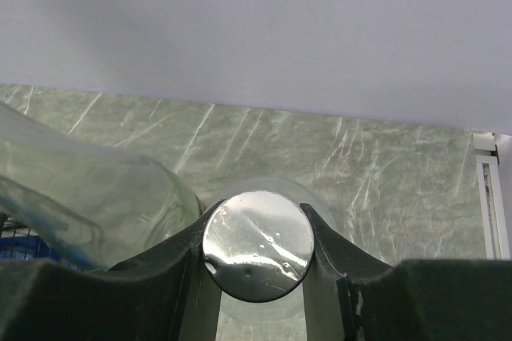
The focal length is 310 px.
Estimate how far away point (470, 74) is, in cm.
29.9
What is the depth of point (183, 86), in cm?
37.2
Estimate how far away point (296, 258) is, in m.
0.09
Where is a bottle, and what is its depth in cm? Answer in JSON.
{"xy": [99, 198], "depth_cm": 14.5}
